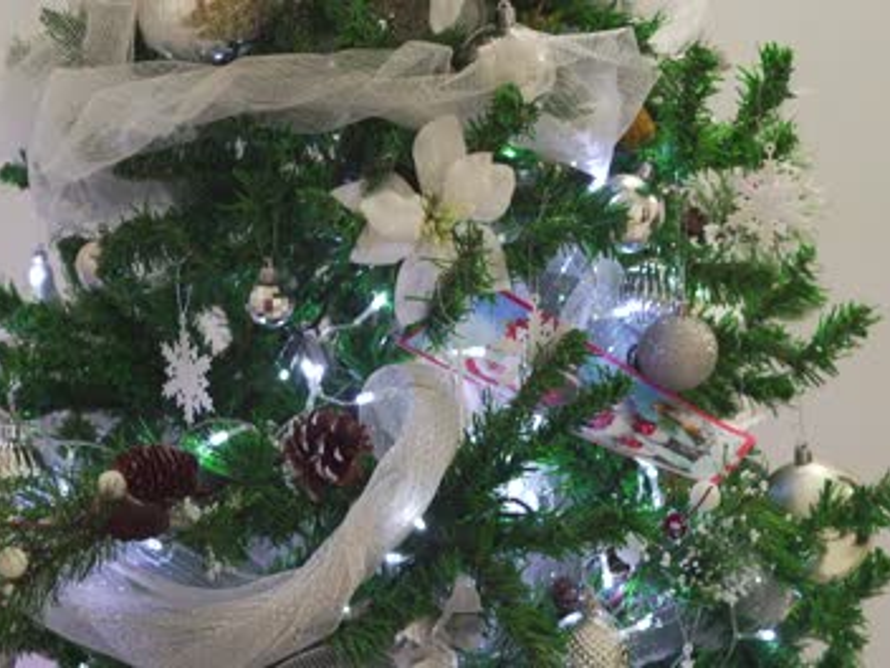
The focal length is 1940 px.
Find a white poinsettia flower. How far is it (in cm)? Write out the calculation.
Location: (431, 216)
Edges: (395, 312), (476, 153)
Apparent span = sqrt((476 - 395)^2 + (312 - 153)^2) = 178 px
Physical span: about 13.4 cm
Depth = focal length * physical span / apparent span = 1940 * 13.4 / 178 = 146.0 cm
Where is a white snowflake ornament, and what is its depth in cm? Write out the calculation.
Location: (757, 208)
Edges: (699, 206), (820, 208)
Apparent span = sqrt((820 - 699)^2 + (208 - 206)^2) = 121 px
Physical span: about 9.8 cm
Depth = focal length * physical span / apparent span = 1940 * 9.8 / 121 = 157.1 cm
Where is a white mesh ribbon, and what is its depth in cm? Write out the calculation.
Location: (319, 102)
Edges: (31, 142), (653, 72)
Apparent span = sqrt((653 - 31)^2 + (142 - 72)^2) = 626 px
Physical span: about 48.0 cm
Depth = focal length * physical span / apparent span = 1940 * 48.0 / 626 = 148.8 cm
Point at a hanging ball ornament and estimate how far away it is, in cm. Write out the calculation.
Location: (802, 502)
Edges: (795, 454), (848, 573)
Apparent span = sqrt((848 - 795)^2 + (573 - 454)^2) = 130 px
Physical span: about 11.0 cm
Depth = focal length * physical span / apparent span = 1940 * 11.0 / 130 = 164.2 cm
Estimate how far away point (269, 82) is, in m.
1.482
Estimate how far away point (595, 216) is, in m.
1.532
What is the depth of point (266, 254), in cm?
152.5
